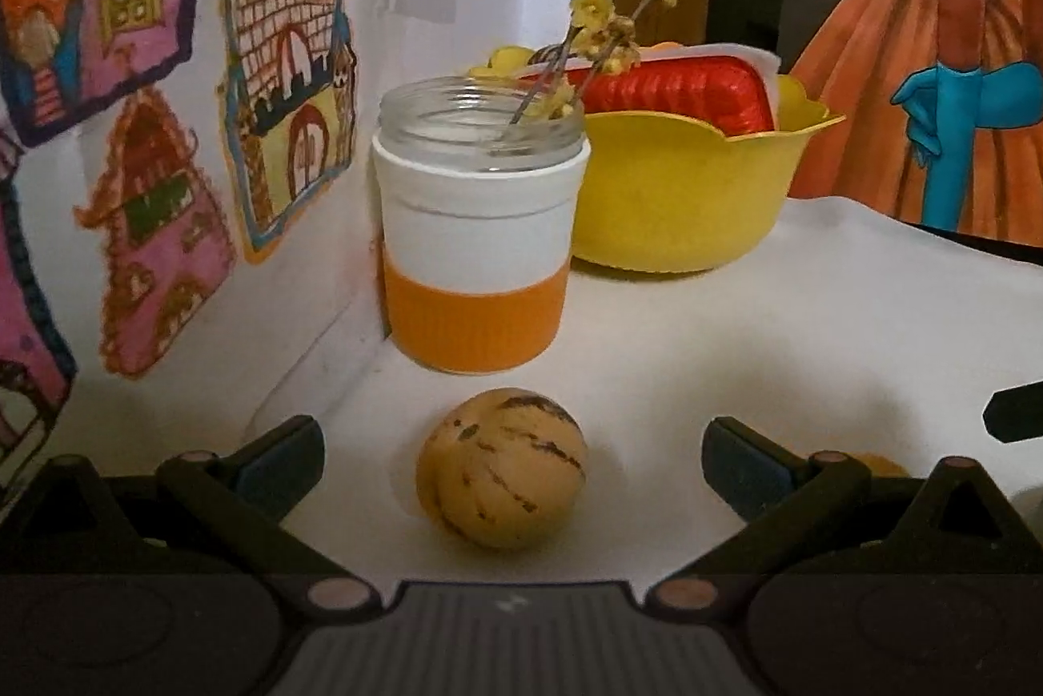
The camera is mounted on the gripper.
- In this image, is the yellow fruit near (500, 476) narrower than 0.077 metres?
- yes
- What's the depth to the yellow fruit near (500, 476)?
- 0.150 metres.
